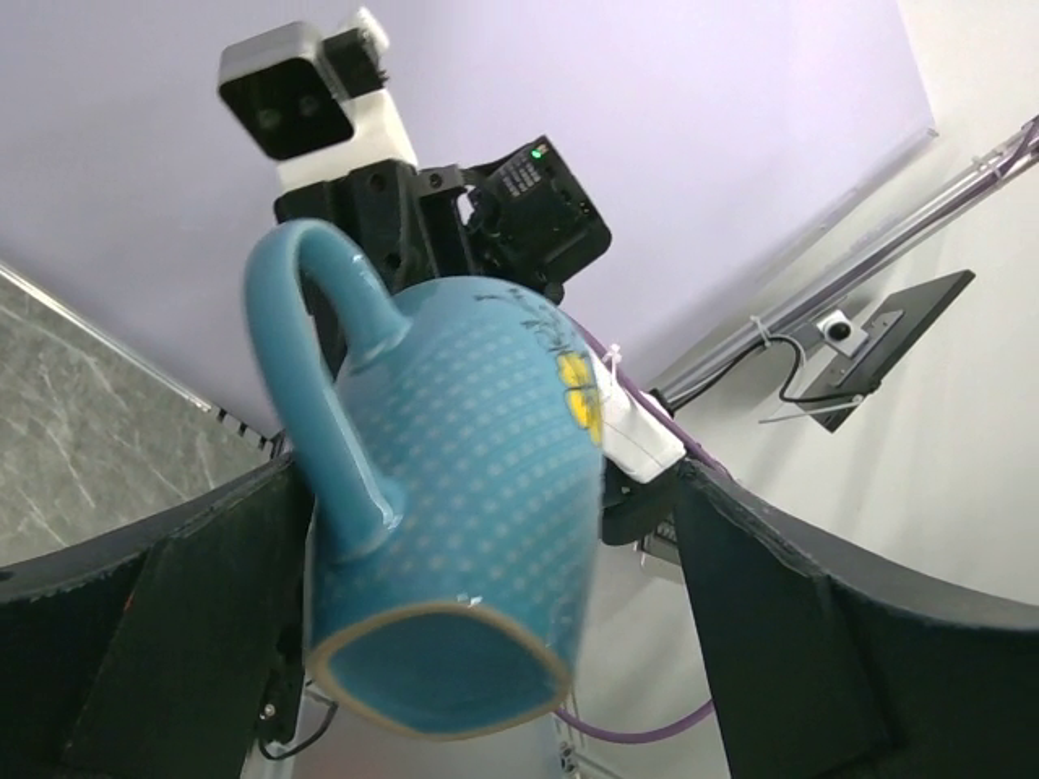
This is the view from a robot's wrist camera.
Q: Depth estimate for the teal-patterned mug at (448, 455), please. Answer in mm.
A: 139 mm
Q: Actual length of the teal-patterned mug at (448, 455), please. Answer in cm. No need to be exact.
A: 11 cm
